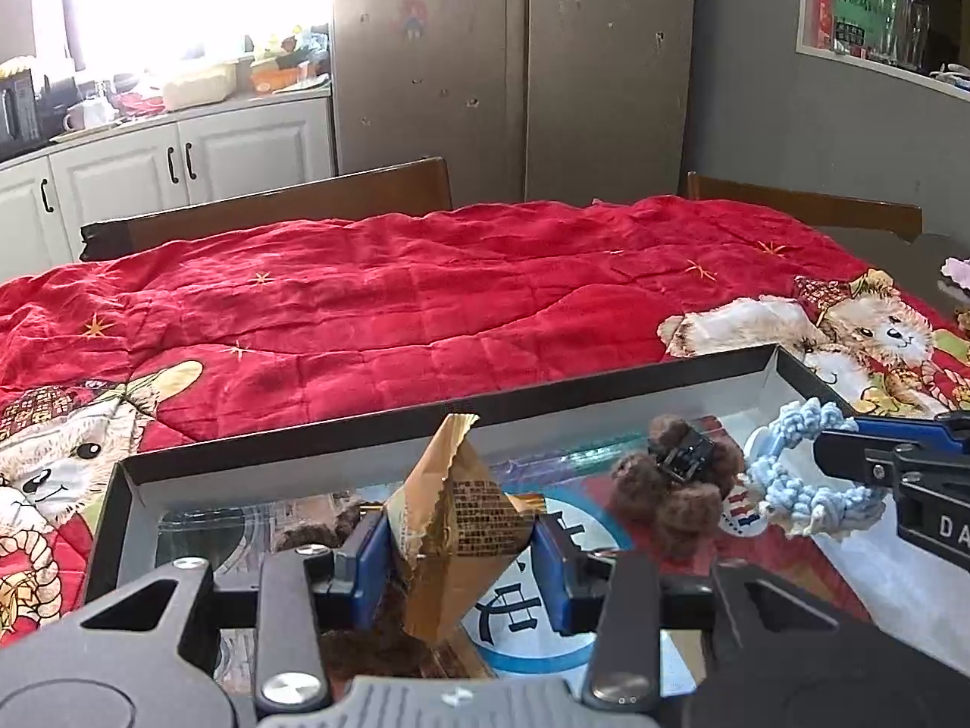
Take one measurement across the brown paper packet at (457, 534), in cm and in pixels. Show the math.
Actual size ≈ 3.4 cm
Edges: (395, 492), (505, 567)
Apparent size = sqrt((505 - 395)^2 + (567 - 492)^2) = 133 px
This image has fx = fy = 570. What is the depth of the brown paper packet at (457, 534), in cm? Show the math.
Depth = focal length * actual size / apparent size = 570 * 3.4 / 133 = 14.6 cm
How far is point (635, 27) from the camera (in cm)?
115.2
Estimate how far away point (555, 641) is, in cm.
17.5
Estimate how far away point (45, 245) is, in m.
1.42
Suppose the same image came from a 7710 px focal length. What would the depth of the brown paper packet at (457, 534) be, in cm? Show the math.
Depth = focal length * actual size / apparent size = 7710 * 3.4 / 133 = 197.1 cm
